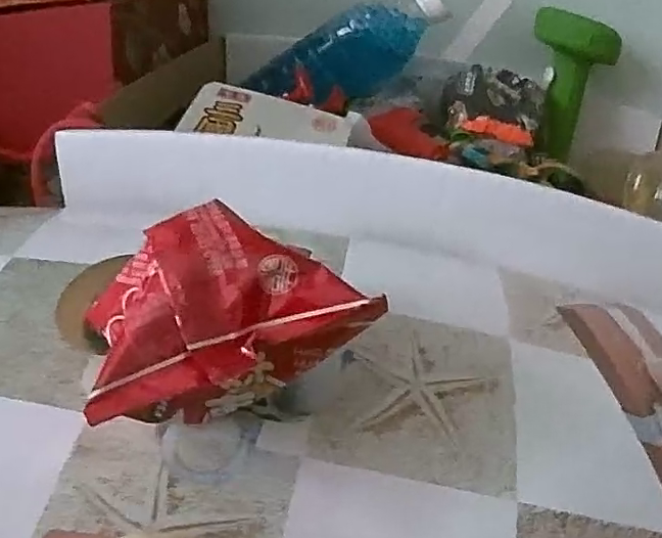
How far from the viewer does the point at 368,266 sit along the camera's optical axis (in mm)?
241

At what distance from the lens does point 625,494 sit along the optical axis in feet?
0.55

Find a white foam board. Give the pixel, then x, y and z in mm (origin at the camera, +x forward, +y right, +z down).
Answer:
(446, 204), at (276, 51, -30)

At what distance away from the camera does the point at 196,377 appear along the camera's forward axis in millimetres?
132

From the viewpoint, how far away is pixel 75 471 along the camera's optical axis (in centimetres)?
14.9

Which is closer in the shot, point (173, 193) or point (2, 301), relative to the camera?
point (2, 301)

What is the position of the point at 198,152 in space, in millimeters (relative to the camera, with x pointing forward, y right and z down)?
(282, -57, -55)

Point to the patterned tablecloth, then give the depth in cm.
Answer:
(395, 531), 14.7 cm

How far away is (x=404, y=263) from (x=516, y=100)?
0.30 m

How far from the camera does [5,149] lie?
407mm

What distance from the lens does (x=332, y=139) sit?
0.40m

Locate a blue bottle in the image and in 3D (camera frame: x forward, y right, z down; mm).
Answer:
(344, 40), at (474, 18, -181)

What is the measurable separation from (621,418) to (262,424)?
0.394 feet

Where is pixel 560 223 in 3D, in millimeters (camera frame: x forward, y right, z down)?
(273, 103, -26)

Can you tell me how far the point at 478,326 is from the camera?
0.22 m

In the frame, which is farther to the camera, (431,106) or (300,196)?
(431,106)

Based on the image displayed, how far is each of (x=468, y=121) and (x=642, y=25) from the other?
0.722 feet

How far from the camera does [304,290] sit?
0.15m

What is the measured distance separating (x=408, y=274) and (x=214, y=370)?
12.0 cm

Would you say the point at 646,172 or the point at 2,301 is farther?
the point at 646,172

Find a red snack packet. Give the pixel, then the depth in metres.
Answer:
(222,316), 0.140 metres

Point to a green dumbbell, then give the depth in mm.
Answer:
(574,60), 479 mm
